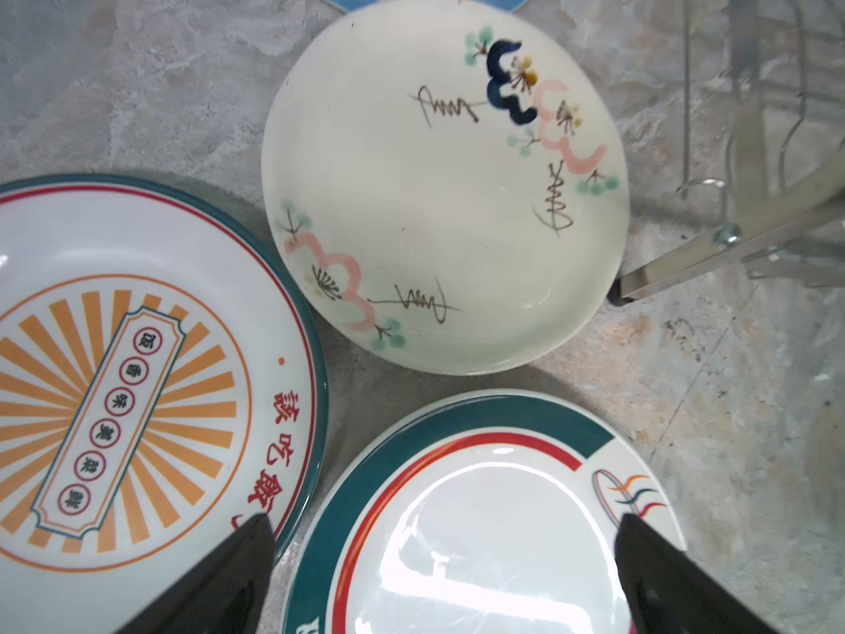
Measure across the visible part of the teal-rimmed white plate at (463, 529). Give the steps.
True span ≈ 18.1 cm
Edges: (318, 512), (672, 512)
Span in pixels = 672 − 318 = 354 px
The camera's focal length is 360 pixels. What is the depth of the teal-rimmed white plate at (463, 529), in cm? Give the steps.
Depth = focal length × true span / span in pixels = 360 × 18.1 / 354 = 18.4 cm
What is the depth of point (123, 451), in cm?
16.9
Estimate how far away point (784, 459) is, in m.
0.23
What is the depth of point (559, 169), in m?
0.21
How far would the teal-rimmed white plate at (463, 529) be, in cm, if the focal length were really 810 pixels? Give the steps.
Depth = focal length × true span / span in pixels = 810 × 18.1 / 354 = 41.4 cm
